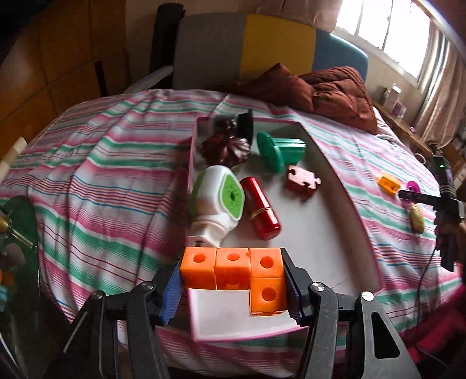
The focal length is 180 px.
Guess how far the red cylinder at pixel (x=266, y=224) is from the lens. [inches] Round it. Looks like 7 in.
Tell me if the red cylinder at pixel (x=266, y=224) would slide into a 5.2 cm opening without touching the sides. Yep.
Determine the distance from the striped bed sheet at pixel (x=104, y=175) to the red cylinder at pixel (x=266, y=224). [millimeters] Roughly 250 mm in a straight line.
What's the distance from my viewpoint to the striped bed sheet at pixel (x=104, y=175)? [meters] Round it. I'd estimate 0.23 m.
